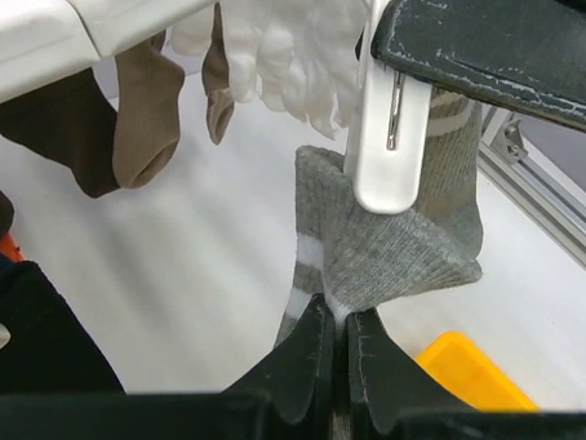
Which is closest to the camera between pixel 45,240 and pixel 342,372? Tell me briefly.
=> Of pixel 45,240 and pixel 342,372, the camera is closer to pixel 342,372.
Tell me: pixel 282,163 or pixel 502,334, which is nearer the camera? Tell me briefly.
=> Between pixel 282,163 and pixel 502,334, the one that comes first in depth is pixel 502,334.
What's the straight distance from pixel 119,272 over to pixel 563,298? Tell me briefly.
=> From pixel 119,272 to pixel 563,298 it is 0.507 meters.
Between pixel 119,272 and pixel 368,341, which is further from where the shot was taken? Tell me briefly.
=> For pixel 368,341 versus pixel 119,272, the deeper object is pixel 119,272.
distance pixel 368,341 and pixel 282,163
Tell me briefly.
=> The 3D distance between pixel 368,341 and pixel 282,163 comes to 0.564 meters.
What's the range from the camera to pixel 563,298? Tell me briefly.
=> Pixel 563,298 is at a depth of 0.570 meters.
